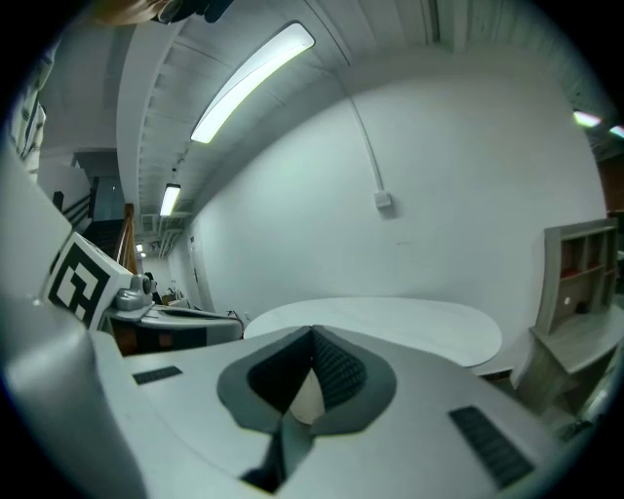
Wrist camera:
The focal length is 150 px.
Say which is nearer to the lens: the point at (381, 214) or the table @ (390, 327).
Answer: table @ (390, 327)
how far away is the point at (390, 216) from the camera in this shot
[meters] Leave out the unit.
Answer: 0.771
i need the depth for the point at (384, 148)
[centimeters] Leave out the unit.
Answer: 72.4
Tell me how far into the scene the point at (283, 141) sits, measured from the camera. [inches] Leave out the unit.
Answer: 43.3
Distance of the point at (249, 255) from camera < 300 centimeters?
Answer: yes
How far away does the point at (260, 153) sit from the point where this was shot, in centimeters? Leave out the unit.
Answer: 125.6
